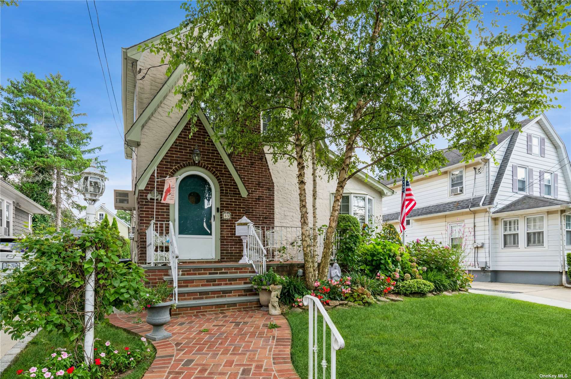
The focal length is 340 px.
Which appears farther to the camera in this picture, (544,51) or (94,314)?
(544,51)

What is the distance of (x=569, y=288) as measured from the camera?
40.8ft

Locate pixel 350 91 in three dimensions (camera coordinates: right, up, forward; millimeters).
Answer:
(1123, 1693, 5820)

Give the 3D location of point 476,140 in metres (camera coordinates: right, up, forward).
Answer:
(4.20, 1.07, 7.43)

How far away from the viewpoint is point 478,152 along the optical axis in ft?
26.7

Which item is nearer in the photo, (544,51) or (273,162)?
(544,51)

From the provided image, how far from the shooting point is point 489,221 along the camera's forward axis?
15234 millimetres

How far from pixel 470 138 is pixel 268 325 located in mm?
5855

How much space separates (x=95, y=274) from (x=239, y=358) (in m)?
2.04

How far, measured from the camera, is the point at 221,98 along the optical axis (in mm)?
6789

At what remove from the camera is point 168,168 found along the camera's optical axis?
8867 millimetres

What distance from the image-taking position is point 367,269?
9266mm

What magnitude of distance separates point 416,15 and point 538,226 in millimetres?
12701

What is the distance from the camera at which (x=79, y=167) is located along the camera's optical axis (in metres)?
25.2

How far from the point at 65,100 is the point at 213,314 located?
26967 millimetres

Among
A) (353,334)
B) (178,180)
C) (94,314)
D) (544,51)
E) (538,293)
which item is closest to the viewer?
(94,314)

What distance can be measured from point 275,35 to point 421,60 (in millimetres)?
2563

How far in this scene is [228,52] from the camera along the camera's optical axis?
18.7 feet

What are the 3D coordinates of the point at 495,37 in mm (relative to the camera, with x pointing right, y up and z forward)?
(4162, 3011, 6707)

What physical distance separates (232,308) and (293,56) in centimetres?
517

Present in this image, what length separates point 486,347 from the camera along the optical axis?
15.4 feet

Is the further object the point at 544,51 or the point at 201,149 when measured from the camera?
the point at 201,149

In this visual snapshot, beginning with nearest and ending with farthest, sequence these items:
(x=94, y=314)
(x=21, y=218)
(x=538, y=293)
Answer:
(x=94, y=314) → (x=538, y=293) → (x=21, y=218)
